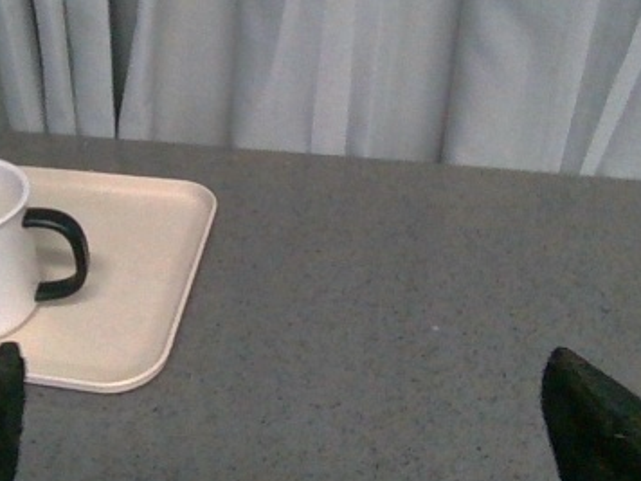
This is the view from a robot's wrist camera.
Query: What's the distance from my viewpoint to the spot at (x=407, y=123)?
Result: 66.6 cm
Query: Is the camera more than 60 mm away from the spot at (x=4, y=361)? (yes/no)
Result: yes
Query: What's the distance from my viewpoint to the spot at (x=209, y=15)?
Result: 60.6 cm
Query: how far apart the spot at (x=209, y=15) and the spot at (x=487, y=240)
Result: 29.6 cm
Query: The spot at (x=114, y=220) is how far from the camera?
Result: 55.3 cm
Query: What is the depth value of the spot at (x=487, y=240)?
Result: 56.7 cm
